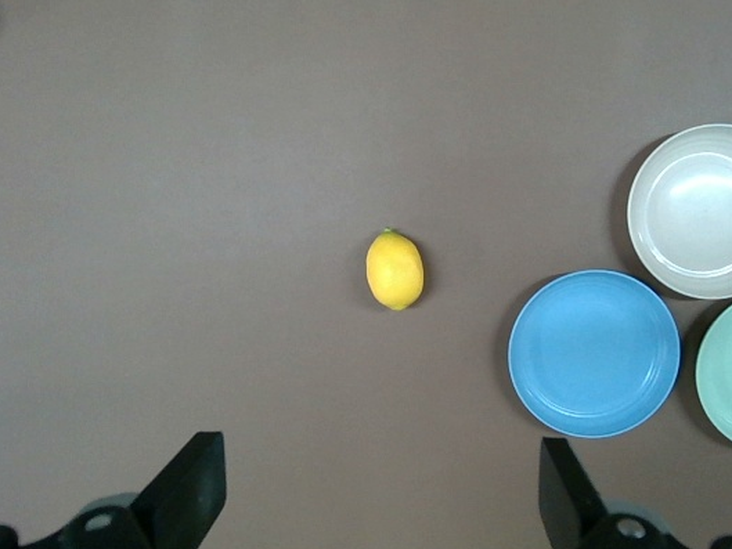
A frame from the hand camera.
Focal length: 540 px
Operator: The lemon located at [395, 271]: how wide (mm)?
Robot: 61
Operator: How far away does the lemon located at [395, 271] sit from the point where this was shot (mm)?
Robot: 582
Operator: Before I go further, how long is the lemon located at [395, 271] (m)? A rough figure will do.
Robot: 0.09
